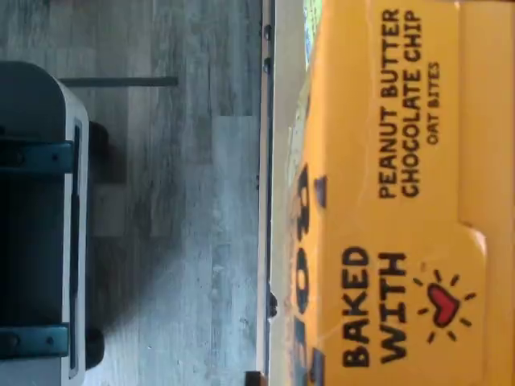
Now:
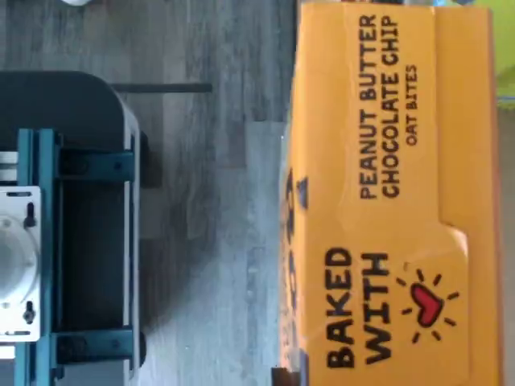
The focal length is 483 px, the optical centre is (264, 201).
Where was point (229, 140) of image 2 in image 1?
[195, 135]
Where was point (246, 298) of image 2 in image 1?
[211, 297]
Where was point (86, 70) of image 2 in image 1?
[50, 63]
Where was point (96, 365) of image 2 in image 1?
[32, 363]
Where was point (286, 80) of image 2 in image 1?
[254, 73]
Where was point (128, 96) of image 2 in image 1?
[92, 91]
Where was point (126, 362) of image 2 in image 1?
[65, 360]
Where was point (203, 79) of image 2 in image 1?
[168, 72]
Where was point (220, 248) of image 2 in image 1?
[184, 245]
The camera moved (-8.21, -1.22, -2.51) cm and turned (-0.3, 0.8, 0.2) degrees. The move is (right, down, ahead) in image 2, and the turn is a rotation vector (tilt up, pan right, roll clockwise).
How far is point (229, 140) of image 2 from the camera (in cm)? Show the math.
Same point in image 1: (195, 135)
Lens distortion: small
Corrected for the turn = (195, 135) rotated by (0.3, -0.8, -0.2) degrees = (188, 133)
Parallax in x = 188 − 229 = -41 px
Pixels from centre = 188 − 264 = -76 px
Depth = (focal length × move right − pixels from centre × move ahead) / parallax = (483 × (-8.21) − (-76) × (-2.51)) / (-41) = (-3965.43 − 190.76) / (-41) = -4156.19 / (-41) = 101.4 cm
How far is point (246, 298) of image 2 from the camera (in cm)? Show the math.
Same point in image 1: (211, 297)
Lens distortion: small
Corrected for the turn = (211, 297) rotated by (0.3, -0.8, -0.2) degrees = (205, 295)
Parallax in x = 205 − 246 = -41 px
Pixels from centre = 205 − 264 = -59 px
Depth = (focal length × move right − pixels from centre × move ahead) / parallax = (483 × (-8.21) − (-59) × (-2.51)) / (-41) = (-3965.43 − 148.09) / (-41) = -4113.52 / (-41) = 100.3 cm
